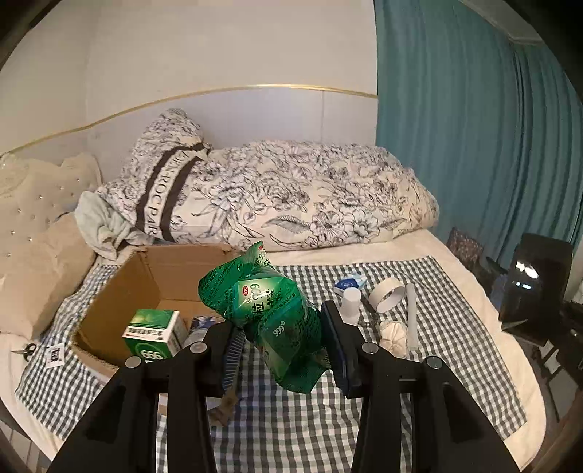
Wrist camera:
less depth (pixel (134, 230) vs pixel (219, 289)) ... pixel (219, 289)
nearer the camera, pixel (364, 91) or pixel (258, 342) ... pixel (258, 342)
pixel (305, 163) depth estimate ... 79 centimetres
3D distance between pixel (305, 163) and pixel (387, 139) ... 80 centimetres
front-most of pixel (387, 139), pixel (319, 226) ... pixel (319, 226)
